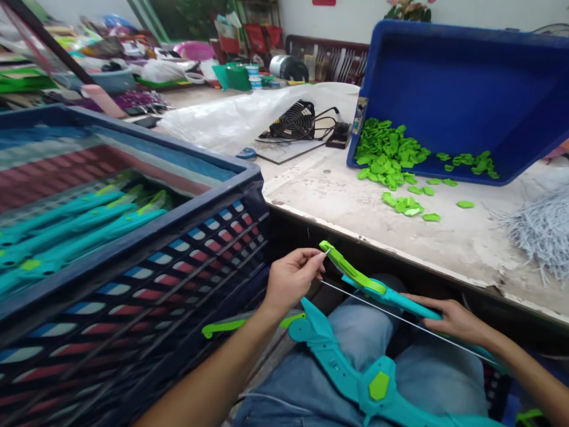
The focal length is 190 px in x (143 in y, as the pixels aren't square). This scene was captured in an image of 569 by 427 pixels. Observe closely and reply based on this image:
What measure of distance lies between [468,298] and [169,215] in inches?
31.59

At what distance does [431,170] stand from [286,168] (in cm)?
43.4

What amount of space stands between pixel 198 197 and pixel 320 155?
0.433 m

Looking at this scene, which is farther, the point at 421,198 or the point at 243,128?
the point at 243,128

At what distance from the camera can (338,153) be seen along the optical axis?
597 millimetres

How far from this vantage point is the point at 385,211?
0.400 meters

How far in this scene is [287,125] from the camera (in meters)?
0.632

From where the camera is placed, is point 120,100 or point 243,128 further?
point 120,100

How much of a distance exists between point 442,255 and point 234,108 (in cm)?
73.4

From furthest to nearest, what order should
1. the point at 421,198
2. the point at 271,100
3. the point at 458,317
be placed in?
the point at 271,100 > the point at 421,198 > the point at 458,317

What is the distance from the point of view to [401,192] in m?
0.436

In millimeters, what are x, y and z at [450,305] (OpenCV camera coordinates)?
(276, 206, 256)

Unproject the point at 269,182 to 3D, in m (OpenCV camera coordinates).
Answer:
(-0.032, -0.109, 0.525)

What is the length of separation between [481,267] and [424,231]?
13.0 centimetres

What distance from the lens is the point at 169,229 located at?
0.287 m

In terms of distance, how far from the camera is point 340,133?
0.633 m

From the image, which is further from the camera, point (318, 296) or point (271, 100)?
point (318, 296)

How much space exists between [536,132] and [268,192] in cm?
70.0

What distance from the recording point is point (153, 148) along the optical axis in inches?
19.69

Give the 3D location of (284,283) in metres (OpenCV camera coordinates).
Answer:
(0.003, 0.122, 0.257)

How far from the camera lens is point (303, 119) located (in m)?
0.608

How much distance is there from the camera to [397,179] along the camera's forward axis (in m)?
0.453

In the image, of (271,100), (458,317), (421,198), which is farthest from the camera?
(271,100)
